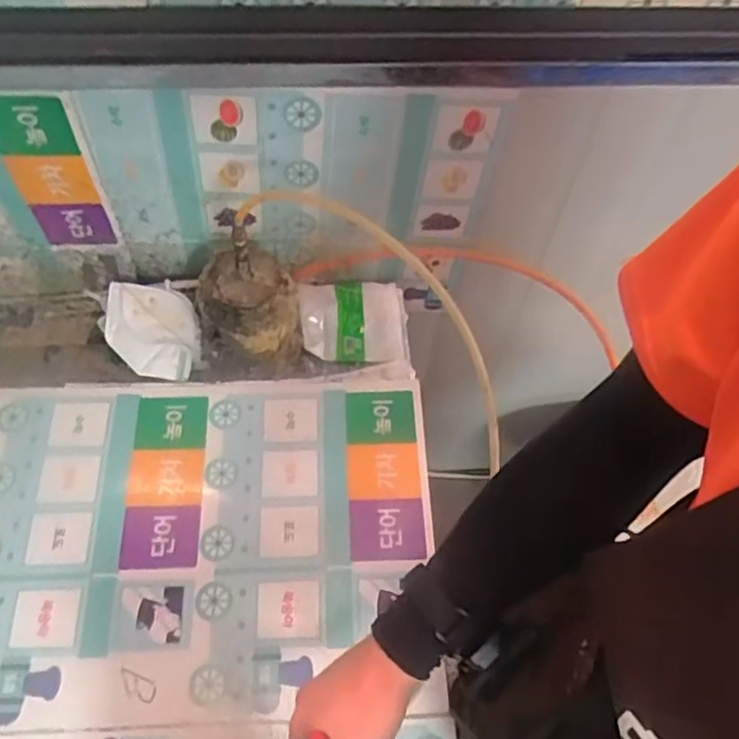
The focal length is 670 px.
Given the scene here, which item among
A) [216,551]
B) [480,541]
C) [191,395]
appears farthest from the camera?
[191,395]

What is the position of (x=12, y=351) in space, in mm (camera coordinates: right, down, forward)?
(-468, -23, 867)

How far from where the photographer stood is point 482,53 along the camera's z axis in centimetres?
68.1

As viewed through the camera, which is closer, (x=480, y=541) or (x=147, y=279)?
(x=480, y=541)

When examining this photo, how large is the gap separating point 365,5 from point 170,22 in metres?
0.180

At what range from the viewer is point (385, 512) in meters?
0.778

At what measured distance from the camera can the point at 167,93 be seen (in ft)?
2.242

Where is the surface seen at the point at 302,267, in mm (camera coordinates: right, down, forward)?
(-93, -141, 930)

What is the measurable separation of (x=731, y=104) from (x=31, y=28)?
727mm

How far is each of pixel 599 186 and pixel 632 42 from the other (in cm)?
17.5

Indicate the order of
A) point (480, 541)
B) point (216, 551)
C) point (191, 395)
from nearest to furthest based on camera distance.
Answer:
point (480, 541) → point (216, 551) → point (191, 395)

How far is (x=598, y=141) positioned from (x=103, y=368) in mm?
666

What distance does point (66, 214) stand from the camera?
2.635 ft

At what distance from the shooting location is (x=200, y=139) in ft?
2.412

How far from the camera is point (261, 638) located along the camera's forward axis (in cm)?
69.8

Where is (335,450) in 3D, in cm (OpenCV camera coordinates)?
(-4.2, 10.1, 81.5)

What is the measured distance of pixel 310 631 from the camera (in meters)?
0.703

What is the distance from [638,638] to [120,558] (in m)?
0.581

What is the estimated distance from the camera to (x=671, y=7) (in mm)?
673

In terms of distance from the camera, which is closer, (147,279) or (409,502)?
(409,502)

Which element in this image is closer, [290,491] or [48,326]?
[290,491]

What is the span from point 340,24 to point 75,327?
0.520 meters

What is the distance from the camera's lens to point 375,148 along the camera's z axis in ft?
2.527
